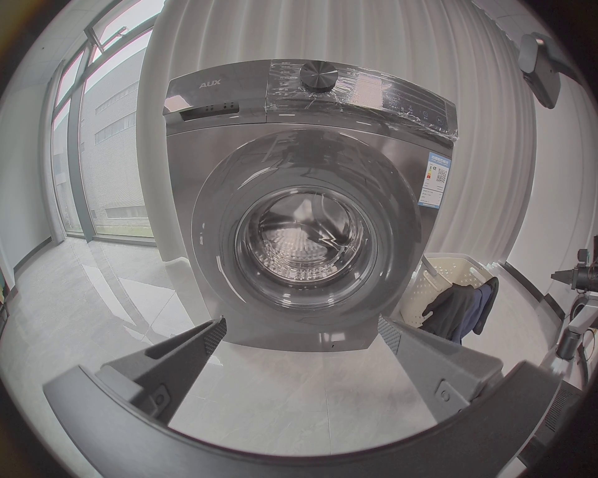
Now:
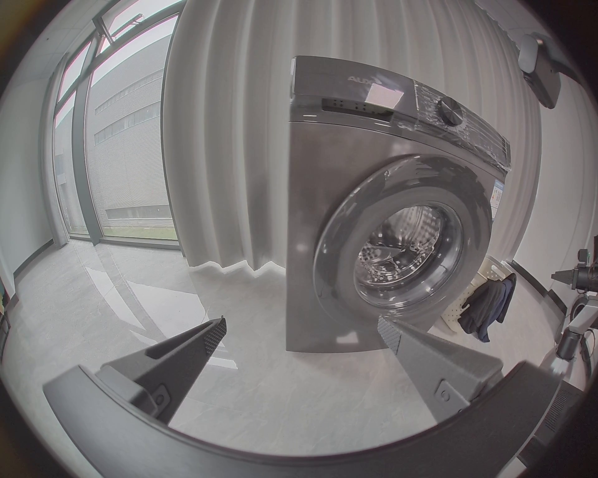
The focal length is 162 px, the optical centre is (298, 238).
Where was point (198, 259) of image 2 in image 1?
[171, 255]
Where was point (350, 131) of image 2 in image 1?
[204, 133]
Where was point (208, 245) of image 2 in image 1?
[178, 242]
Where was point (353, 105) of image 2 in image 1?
[203, 109]
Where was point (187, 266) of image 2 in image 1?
[161, 261]
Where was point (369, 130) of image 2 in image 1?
[219, 127]
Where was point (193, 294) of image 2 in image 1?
[162, 286]
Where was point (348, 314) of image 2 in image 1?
[252, 307]
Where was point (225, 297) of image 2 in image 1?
[187, 289]
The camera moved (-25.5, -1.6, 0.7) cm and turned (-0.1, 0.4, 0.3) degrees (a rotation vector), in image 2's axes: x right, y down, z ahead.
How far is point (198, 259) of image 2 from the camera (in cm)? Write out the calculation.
Match in image 1: (171, 255)
Lens distortion: too large to triangulate
Depth: about 95.6 cm
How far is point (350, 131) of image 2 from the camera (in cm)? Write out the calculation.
Match in image 1: (204, 133)
Lens distortion: too large to triangulate
Depth: about 22.6 cm
